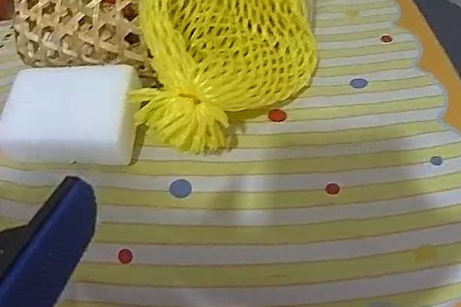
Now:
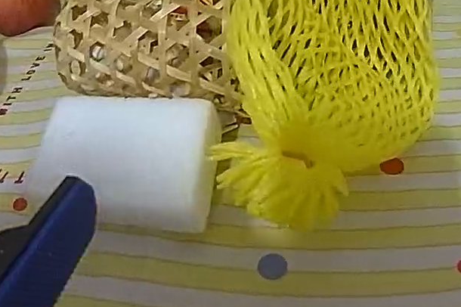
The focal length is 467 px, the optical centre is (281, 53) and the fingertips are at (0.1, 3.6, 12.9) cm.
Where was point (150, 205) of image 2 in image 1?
[88, 147]
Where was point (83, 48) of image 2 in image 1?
[37, 31]
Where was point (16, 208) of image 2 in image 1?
out of view
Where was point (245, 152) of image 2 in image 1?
[152, 96]
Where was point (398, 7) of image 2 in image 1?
out of view
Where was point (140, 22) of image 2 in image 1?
[79, 9]
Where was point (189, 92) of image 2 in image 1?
[117, 61]
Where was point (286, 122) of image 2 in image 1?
[179, 73]
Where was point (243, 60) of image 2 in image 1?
[150, 31]
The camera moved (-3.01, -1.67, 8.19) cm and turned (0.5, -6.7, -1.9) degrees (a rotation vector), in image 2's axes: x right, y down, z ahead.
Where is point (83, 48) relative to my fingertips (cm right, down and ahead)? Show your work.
Match in image 1: (37, 31)
Lens distortion: too large to triangulate
Depth: about 25.8 cm
Right of the camera: about -11.7 cm
Down from the camera: about -0.3 cm
From the fingertips = (right, down, depth) - fingertips = (-11.7, -0.3, 25.8) - (0.1, 3.6, 12.9) = (-11.8, -3.9, 12.9) cm
If I closed now, would that point be between the fingertips? no
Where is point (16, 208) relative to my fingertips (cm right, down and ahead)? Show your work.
Match in image 1: out of view, so can't triangulate
Depth: about 23.2 cm
Right of the camera: about -15.7 cm
Down from the camera: about 9.1 cm
From the fingertips = (right, down, depth) - fingertips = (-15.7, 9.1, 23.2) - (0.1, 3.6, 12.9) = (-15.8, 5.5, 10.3) cm
If I closed now, would that point be between the fingertips? no
